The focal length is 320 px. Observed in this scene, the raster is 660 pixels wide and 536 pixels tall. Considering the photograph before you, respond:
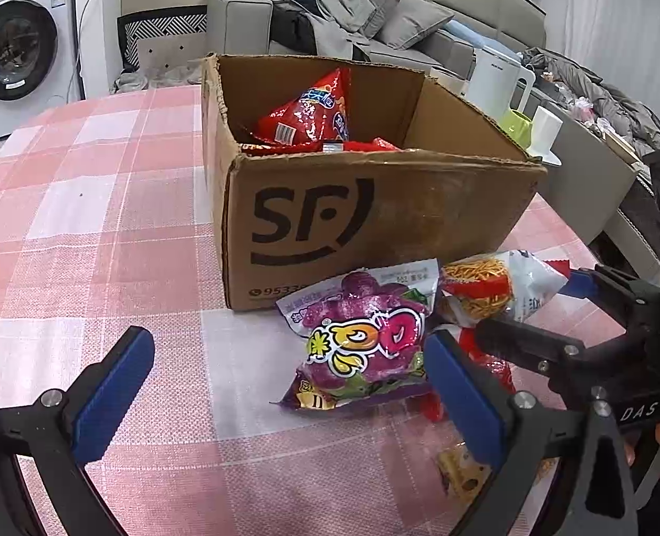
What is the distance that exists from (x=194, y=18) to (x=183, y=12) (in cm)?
9.1

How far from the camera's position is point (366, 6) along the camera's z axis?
141.2 centimetres

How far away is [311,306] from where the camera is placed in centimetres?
20.4

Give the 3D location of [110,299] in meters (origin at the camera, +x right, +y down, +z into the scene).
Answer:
(-0.154, 0.026, 0.190)

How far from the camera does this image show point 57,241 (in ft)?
0.668

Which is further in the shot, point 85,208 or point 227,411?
point 85,208

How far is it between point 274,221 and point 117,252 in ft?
0.506

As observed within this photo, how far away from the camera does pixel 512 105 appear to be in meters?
0.952

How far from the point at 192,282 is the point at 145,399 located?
93 mm

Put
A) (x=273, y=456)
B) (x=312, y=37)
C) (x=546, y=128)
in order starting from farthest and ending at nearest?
1. (x=312, y=37)
2. (x=546, y=128)
3. (x=273, y=456)

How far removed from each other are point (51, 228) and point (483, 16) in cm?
326.2

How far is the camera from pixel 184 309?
0.202m

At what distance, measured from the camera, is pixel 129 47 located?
1455mm

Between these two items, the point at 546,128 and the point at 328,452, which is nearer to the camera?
the point at 328,452

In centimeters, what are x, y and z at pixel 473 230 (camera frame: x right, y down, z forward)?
(10.6, -2.5, 22.0)

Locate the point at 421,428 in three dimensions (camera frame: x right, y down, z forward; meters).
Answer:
(0.061, 0.103, 0.183)

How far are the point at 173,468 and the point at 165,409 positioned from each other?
3.7cm

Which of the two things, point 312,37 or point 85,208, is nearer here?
point 85,208

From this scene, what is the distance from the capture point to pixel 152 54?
1.575 m

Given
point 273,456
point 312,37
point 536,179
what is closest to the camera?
point 273,456

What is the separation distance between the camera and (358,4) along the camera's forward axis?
1398 millimetres

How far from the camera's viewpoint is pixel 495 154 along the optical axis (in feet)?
0.778

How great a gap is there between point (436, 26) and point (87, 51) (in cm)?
209.1
